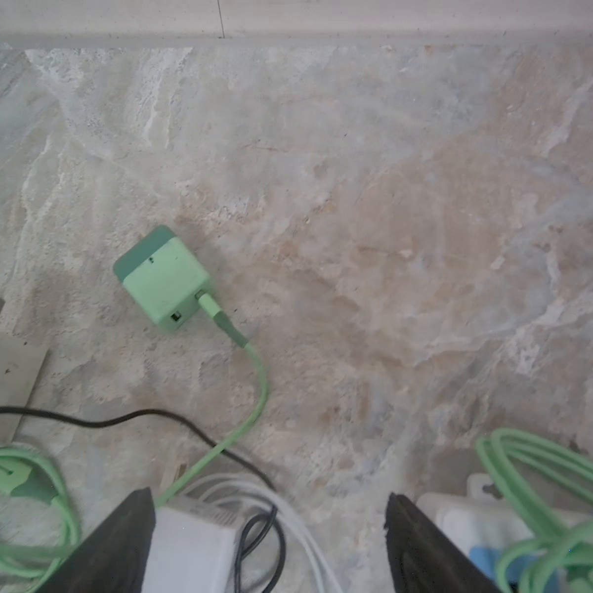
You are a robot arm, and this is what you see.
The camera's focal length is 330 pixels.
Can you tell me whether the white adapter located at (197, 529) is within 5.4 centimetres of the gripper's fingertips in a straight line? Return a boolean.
False
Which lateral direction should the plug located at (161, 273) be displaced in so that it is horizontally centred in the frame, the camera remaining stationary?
right
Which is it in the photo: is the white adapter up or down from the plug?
down
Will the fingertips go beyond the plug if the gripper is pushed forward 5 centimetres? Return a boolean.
False
